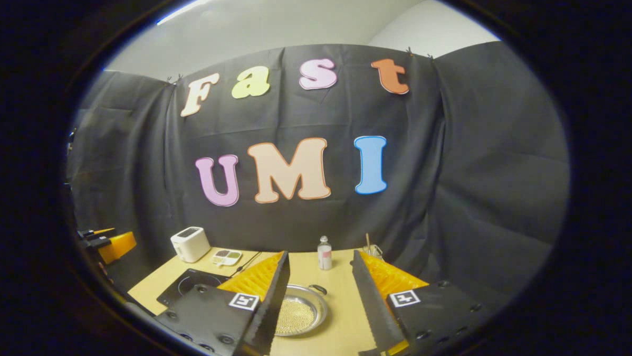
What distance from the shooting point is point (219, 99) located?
793 mm

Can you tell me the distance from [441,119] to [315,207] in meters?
1.01

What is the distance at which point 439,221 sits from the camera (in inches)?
31.79

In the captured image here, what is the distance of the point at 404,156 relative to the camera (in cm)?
86.8

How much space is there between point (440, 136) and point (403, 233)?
73.1 cm

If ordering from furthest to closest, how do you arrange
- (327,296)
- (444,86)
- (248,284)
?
(444,86), (327,296), (248,284)

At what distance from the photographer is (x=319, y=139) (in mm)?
828

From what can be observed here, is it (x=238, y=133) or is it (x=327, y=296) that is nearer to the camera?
(x=327, y=296)

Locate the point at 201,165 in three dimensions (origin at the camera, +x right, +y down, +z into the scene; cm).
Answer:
(-67.6, -8.7, 83.6)

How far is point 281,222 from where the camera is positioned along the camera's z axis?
86.7cm

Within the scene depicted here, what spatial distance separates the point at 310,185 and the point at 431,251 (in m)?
0.93

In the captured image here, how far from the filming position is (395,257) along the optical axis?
927 mm

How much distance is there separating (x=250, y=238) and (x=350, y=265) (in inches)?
22.88

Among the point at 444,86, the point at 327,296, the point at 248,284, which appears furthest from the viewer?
the point at 444,86

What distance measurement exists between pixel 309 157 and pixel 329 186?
0.20 metres

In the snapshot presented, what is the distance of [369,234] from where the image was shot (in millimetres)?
890

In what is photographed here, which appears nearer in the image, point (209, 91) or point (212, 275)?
point (212, 275)

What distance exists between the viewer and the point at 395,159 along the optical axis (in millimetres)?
881

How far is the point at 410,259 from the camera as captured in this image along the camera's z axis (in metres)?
0.89

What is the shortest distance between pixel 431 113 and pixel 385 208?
0.72 metres

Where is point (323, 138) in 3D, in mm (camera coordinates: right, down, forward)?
(36, -226, 836)

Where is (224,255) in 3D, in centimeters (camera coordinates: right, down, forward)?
(-53.4, 50.8, 78.1)
